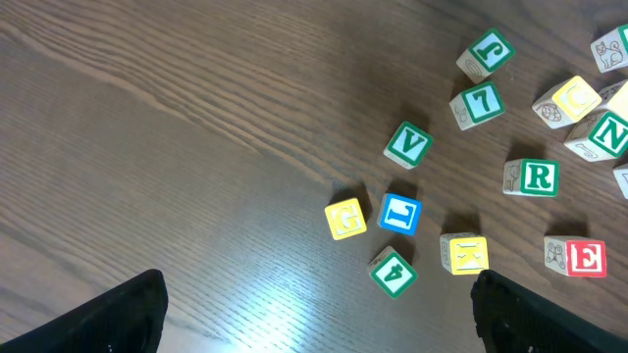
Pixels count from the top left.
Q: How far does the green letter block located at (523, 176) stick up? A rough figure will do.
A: It stands 3 centimeters high.
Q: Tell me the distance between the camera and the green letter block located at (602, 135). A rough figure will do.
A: Its depth is about 26 centimeters.
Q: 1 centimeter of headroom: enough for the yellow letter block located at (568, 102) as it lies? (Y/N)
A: N.
